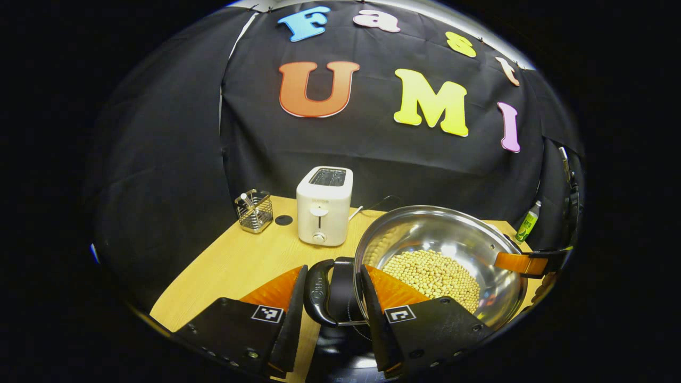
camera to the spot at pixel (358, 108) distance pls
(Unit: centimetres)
about 56.3 cm
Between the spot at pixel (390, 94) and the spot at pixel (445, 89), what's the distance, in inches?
about 10.7 in
